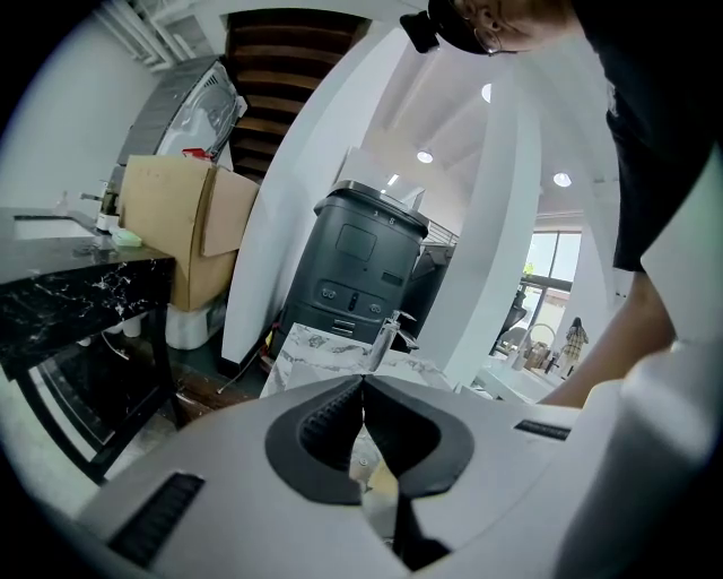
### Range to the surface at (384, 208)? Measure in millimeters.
690 millimeters

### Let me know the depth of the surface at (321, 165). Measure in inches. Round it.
34 inches

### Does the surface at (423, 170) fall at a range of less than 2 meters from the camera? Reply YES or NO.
NO

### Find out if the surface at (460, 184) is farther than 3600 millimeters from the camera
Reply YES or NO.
YES

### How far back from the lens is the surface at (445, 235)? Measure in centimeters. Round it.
546 centimeters

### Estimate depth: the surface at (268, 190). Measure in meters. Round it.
0.54 meters

